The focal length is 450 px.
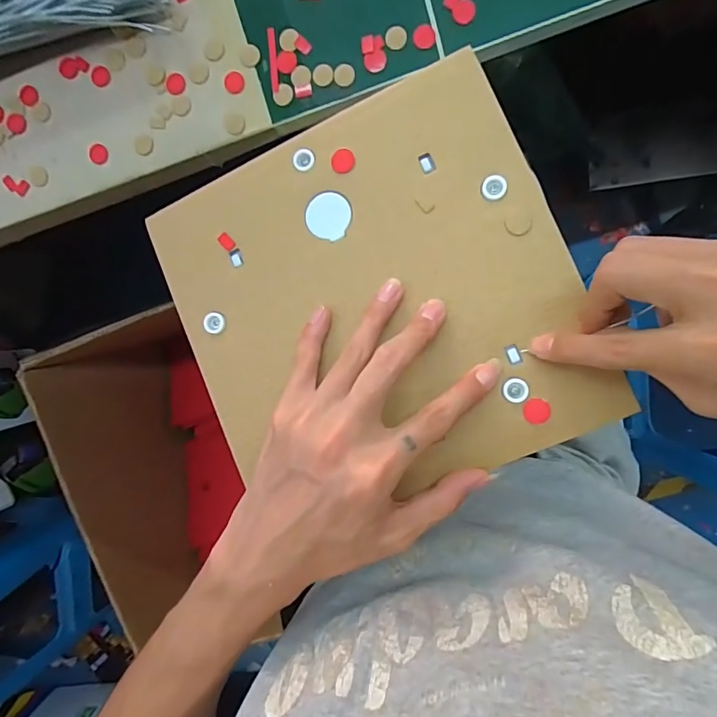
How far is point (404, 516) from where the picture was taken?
0.730 ft

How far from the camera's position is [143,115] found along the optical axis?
307 mm

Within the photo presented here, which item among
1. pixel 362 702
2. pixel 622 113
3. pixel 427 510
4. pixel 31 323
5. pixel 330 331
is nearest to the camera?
pixel 362 702

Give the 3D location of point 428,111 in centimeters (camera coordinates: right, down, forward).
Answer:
(3.9, -13.9, 25.0)

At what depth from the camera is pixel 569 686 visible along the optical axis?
16.4cm

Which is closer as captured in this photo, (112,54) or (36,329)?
(112,54)

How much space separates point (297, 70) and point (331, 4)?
0.046 m

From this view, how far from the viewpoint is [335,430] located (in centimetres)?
20.4

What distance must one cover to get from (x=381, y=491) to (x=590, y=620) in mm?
108

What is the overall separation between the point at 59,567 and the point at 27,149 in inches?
43.81

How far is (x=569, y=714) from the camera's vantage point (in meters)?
0.152

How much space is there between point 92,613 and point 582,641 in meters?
1.406

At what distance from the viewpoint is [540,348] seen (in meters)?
0.230

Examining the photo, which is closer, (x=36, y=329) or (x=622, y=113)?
(x=622, y=113)

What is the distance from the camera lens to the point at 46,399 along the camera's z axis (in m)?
0.673

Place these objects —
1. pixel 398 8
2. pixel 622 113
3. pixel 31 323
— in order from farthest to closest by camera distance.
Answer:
pixel 31 323
pixel 622 113
pixel 398 8

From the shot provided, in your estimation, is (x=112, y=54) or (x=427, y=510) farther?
(x=112, y=54)

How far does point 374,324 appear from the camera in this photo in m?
0.237

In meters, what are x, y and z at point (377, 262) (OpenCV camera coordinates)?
(0.011, -0.054, 0.250)

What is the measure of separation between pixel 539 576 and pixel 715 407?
12.0cm

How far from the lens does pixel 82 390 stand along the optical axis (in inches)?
28.31

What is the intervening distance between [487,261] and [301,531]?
170mm

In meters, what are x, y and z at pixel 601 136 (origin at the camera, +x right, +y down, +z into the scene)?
(0.465, -0.425, 0.853)
